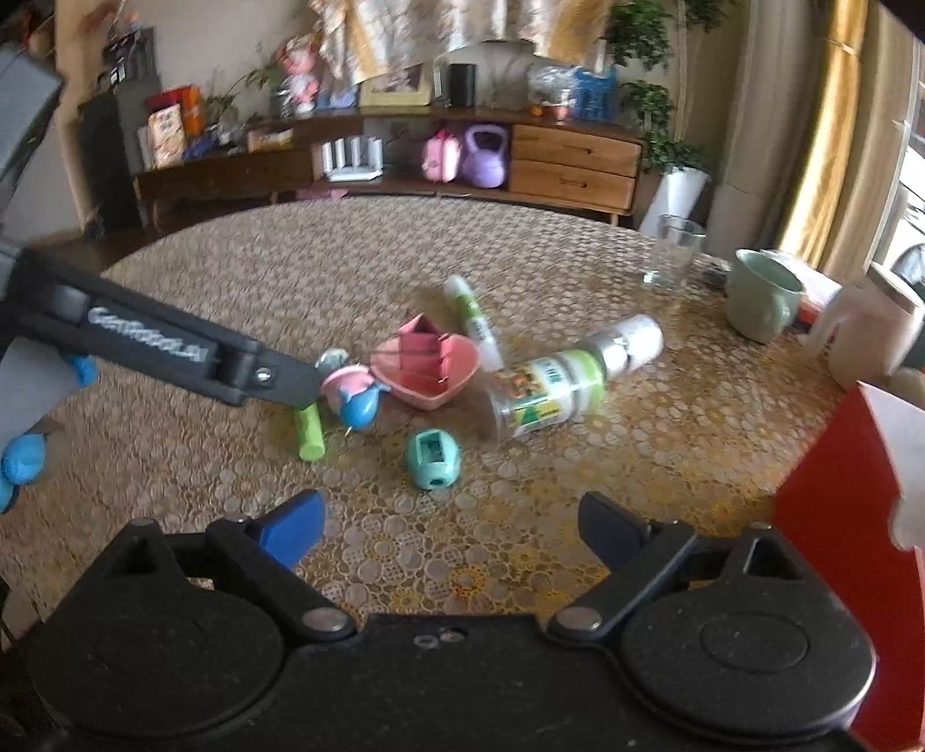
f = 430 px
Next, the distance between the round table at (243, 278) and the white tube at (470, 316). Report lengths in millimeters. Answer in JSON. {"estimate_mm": 271}
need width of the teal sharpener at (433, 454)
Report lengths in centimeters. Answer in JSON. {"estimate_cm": 3.2}
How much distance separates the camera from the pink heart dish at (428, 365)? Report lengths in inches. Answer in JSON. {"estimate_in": 11.0}
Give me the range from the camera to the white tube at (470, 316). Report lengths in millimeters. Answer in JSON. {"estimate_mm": 349}
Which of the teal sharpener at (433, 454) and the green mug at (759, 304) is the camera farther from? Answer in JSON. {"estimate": "green mug"}
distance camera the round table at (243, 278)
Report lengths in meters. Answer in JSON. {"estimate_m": 0.430}
